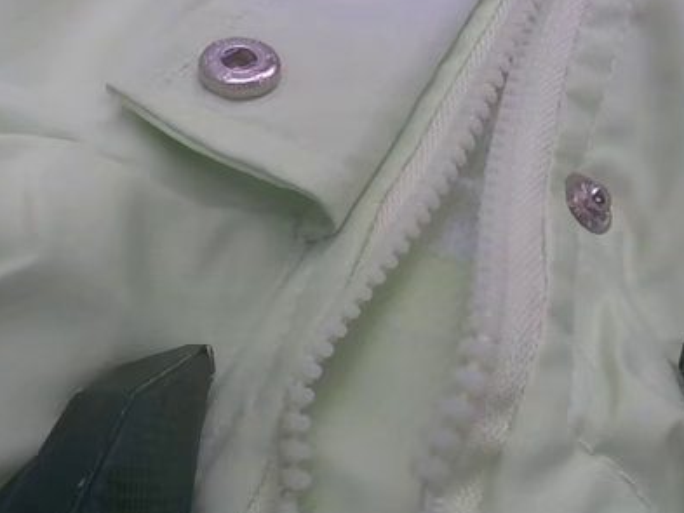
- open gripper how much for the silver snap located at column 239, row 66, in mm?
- ~12 mm
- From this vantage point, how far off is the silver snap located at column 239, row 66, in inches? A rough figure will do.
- ~4 in
